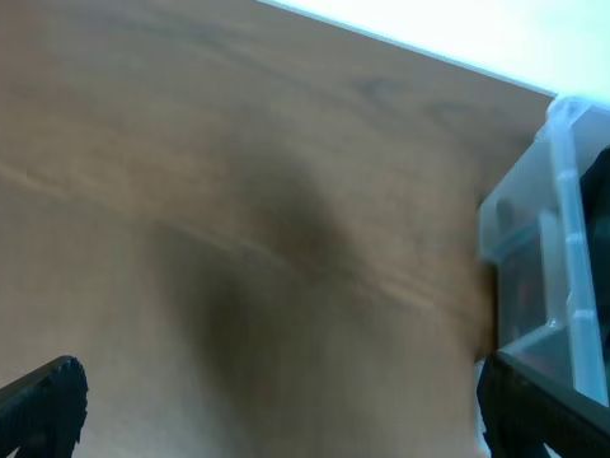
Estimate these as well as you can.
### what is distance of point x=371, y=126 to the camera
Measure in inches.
Approximately 18.2 in.

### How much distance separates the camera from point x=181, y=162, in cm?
Approximately 38.8 cm.

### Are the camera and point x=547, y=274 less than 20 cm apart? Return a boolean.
False

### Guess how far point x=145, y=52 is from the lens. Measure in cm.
Approximately 44.5 cm.

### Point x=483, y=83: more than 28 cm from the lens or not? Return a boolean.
True

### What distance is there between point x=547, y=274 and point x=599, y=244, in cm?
Approximately 3.5 cm.

